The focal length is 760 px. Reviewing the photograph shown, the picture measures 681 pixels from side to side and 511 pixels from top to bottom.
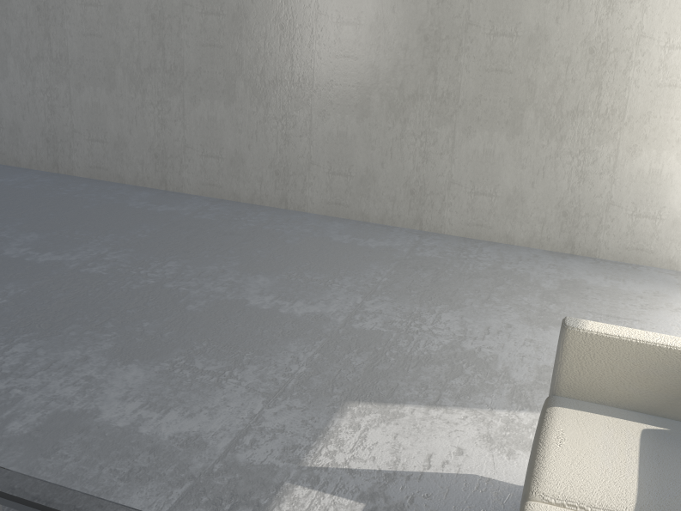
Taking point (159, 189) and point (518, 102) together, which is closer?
point (518, 102)

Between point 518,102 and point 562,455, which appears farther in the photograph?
point 518,102

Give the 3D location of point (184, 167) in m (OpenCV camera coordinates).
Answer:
(-1.17, -0.66, 5.70)

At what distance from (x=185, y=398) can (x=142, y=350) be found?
458mm

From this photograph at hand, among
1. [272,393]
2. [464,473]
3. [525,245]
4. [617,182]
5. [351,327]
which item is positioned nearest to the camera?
[464,473]

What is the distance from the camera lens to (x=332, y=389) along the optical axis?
3.04 metres

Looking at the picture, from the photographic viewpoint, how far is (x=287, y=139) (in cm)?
535

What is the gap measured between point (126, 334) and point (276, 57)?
254cm

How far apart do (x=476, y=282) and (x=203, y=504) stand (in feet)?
7.81

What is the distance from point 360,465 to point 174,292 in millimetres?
1700

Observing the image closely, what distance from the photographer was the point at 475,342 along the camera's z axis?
139 inches

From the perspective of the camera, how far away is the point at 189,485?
7.85 feet

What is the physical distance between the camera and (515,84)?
4.72m

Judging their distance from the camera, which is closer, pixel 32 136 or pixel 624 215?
pixel 624 215

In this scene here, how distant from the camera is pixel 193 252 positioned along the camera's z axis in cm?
449

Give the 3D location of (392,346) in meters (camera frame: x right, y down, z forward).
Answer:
(0.24, 0.41, 3.44)

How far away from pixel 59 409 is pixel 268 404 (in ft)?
2.50

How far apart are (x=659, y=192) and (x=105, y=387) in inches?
134

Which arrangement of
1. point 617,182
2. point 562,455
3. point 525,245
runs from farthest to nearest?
point 525,245
point 617,182
point 562,455

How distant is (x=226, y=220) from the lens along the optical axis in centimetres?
516

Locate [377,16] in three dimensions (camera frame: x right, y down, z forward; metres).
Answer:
(0.24, -1.53, 4.89)

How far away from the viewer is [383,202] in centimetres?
524

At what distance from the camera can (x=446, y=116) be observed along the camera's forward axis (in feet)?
16.1
